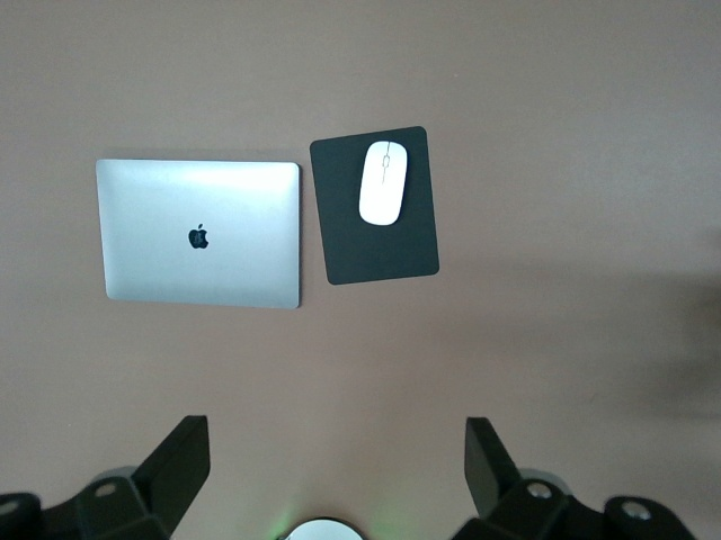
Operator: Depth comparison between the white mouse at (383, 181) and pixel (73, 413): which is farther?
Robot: Pixel (73, 413).
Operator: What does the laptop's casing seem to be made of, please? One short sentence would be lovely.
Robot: The laptop's casing seems to be made of metal.
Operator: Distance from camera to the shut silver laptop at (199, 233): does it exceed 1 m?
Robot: No.
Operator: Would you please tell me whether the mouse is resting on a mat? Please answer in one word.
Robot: Yes
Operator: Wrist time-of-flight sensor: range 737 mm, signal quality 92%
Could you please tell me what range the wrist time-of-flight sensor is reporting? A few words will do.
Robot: A range of 737 mm
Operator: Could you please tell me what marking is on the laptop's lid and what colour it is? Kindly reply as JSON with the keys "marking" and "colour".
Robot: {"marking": "apple logo with a bite taken out", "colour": "black"}
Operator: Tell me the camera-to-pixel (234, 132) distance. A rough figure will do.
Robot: 0.62 m.
